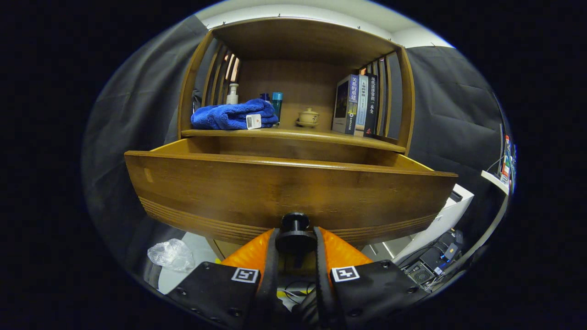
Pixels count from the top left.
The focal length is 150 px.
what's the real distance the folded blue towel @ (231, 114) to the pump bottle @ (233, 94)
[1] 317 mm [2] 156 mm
1
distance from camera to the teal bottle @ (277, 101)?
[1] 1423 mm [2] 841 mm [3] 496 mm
3
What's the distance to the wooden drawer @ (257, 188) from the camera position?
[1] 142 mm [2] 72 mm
1
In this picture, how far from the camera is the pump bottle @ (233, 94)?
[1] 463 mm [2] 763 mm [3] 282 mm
1
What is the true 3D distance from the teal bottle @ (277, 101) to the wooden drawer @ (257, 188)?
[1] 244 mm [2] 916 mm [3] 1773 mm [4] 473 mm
4
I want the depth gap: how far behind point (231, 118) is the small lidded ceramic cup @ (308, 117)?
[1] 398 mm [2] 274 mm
2
